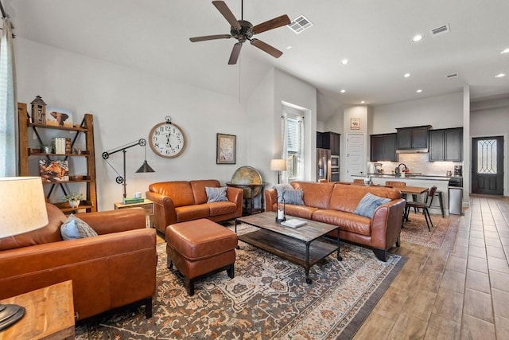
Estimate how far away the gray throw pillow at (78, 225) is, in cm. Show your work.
Opposite edges: (60, 232), (96, 232)
True size ≈ 29.2 cm
Size in pixels = 96 − 60 = 36 px
Focal length ≈ 220 px
Depth = focal length × true size / size in pixels = 220 × 29.2 / 36 = 178.4 cm
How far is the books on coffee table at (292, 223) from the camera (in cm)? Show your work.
Opposite edges: (280, 223), (306, 223)
True size ≈ 35.1 cm
Size in pixels = 306 − 280 = 26 px
Depth = focal length × true size / size in pixels = 220 × 35.1 / 26 = 297.0 cm
